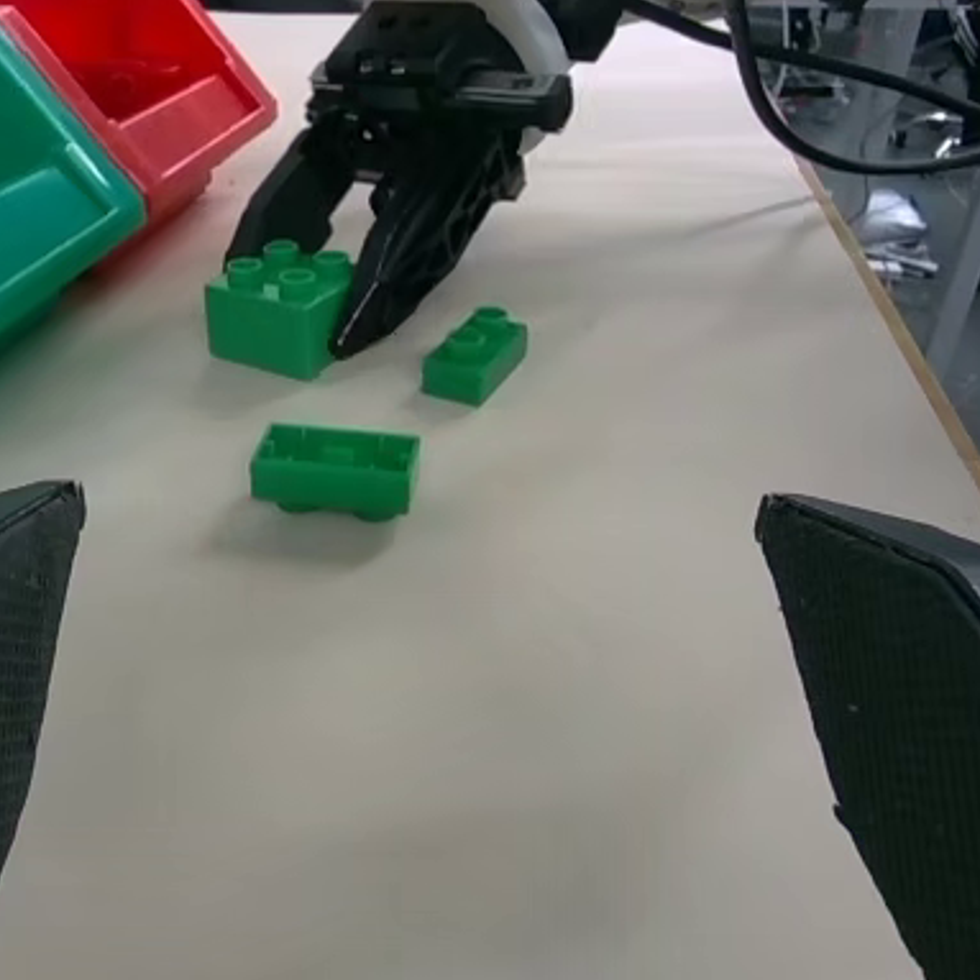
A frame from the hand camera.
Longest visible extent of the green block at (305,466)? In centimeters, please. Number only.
3.4
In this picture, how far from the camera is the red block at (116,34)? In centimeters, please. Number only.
39.0
